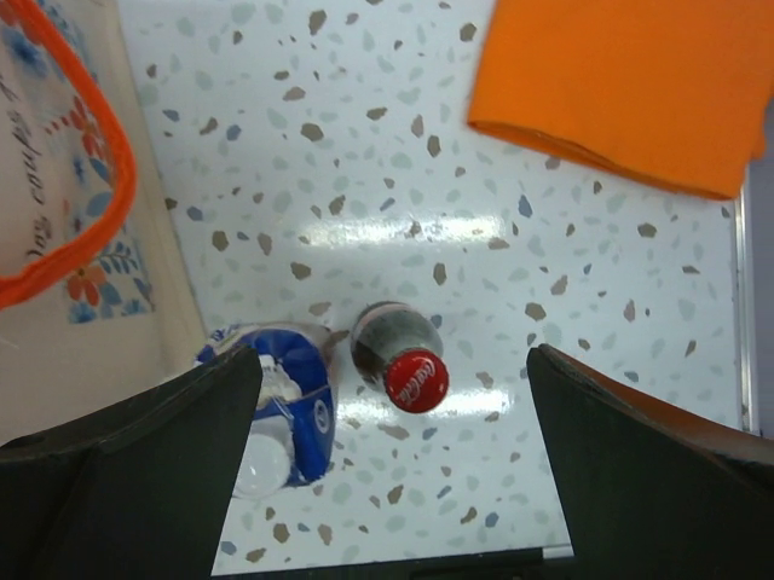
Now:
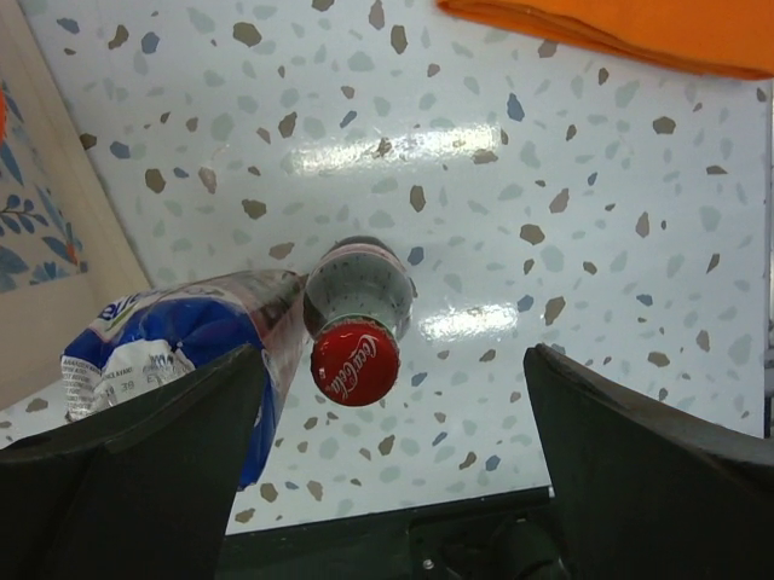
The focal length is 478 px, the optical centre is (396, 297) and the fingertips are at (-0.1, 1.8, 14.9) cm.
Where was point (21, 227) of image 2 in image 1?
[121, 268]
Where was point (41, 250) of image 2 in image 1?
[131, 289]
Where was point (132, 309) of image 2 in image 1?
[238, 334]
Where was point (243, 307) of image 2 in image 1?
[313, 342]
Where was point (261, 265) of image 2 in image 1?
[301, 319]
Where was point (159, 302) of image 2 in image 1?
[261, 329]
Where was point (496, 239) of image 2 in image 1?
[504, 314]
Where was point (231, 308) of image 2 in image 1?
[308, 341]
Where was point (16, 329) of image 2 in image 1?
[110, 350]
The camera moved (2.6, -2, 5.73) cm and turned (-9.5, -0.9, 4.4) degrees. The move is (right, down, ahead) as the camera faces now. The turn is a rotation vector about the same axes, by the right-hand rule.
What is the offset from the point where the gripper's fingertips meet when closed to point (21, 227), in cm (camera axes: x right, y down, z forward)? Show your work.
Match in image 1: (121, 268)
Lens distortion: small
With the camera's turn undone = (121, 268) rotated by (9.5, 0.9, -4.4) degrees = (121, 209)
Shift in x = 121 - 21 = 100 px
Pixels from centre = 121 - 396 = -275 px
Depth = (focal length * move right - pixels from centre * move ahead) / shift = (478 * 2.6 - (-275) * 5.73) / 100 = (1242.8 - (-1575.75)) / 100 = 2818.55 / 100 = 28.2 cm
Right of the camera ~ -22.5 cm
Down from the camera ~ -4.2 cm
From the fingertips = (right, down, depth) - fingertips = (-22.5, -4.2, 28.2) - (-0.1, 1.8, 14.9) = (-22.4, -6.0, 13.3) cm
Between the fingers? no
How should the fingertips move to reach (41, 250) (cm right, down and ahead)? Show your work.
Match in image 1: (131, 289)
Lens distortion: small
With the camera's turn undone = (131, 289) rotated by (9.5, 0.9, -4.4) degrees = (134, 230)
Shift in x = 134 - 41 = 93 px
Pixels from centre = 134 - 396 = -262 px
Depth = (focal length * move right - pixels from centre * move ahead) / shift = (478 * 2.6 - (-262) * 5.73) / 93 = (1242.8 - (-1501.26)) / 93 = 2744.06 / 93 = 29.5 cm
Right of the camera ~ -22.3 cm
Down from the camera ~ -2.9 cm
From the fingertips = (right, down, depth) - fingertips = (-22.3, -2.9, 29.5) - (-0.1, 1.8, 14.9) = (-22.2, -4.7, 14.6) cm
Between the fingers? no
